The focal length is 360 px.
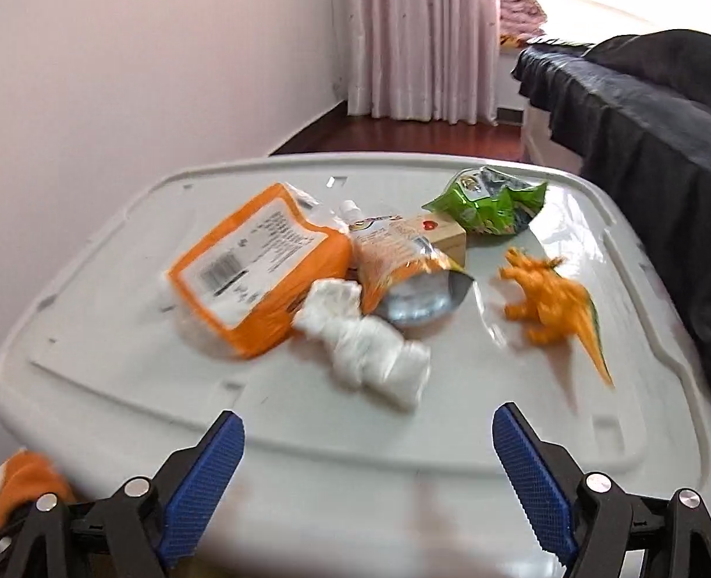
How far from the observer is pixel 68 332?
257 millimetres

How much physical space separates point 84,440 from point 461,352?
256 mm

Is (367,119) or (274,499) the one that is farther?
(367,119)

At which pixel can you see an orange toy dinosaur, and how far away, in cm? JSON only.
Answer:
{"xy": [552, 300], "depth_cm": 18.9}

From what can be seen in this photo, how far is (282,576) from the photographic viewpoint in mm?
122

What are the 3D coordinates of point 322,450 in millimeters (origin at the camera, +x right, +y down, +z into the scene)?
(-17, 81, 168)

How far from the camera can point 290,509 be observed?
0.475 ft

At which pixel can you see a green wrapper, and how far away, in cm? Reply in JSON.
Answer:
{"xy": [488, 201], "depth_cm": 26.7}

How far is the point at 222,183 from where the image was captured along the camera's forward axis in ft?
1.46

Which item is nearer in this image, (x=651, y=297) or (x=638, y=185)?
(x=651, y=297)

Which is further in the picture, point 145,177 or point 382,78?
point 382,78

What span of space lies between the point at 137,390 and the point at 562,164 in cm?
92.7

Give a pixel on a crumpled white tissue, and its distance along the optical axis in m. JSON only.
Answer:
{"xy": [366, 346], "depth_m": 0.182}

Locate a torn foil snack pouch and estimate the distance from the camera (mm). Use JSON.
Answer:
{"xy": [412, 282], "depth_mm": 196}

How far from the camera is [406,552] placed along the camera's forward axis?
0.12 metres

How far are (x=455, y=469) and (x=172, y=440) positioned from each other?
0.16m

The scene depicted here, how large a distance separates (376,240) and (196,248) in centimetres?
12.2

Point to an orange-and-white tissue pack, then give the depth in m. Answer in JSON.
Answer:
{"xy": [249, 282], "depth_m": 0.228}

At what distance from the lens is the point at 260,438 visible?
17.5 cm

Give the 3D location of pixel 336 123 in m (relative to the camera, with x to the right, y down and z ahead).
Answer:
(-0.107, -0.894, 1.786)

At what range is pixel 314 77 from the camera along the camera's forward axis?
4.889 feet

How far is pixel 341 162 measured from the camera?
439 mm
